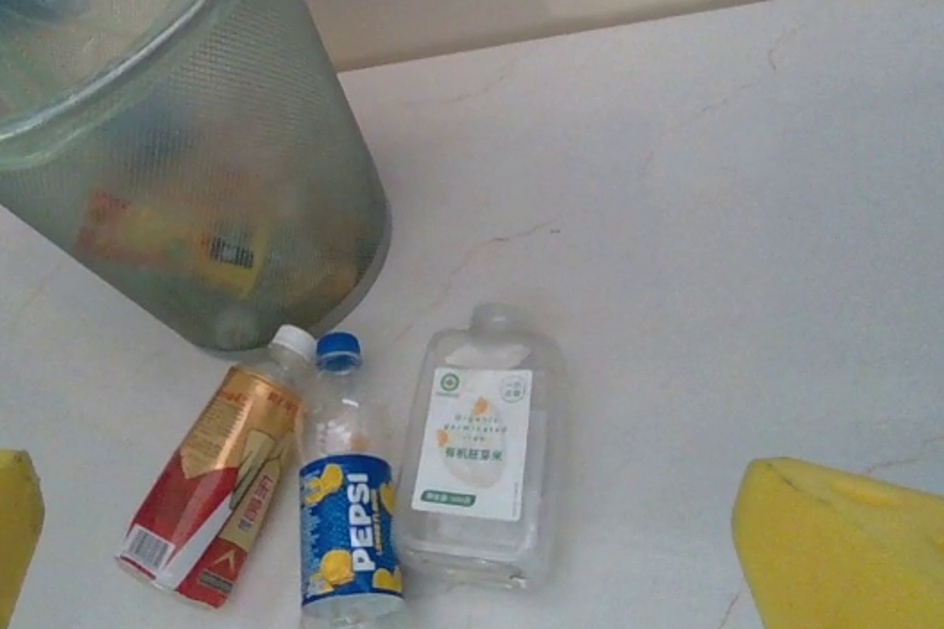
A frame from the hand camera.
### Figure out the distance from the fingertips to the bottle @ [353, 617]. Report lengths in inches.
12.3 in

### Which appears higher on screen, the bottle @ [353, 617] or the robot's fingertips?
the robot's fingertips

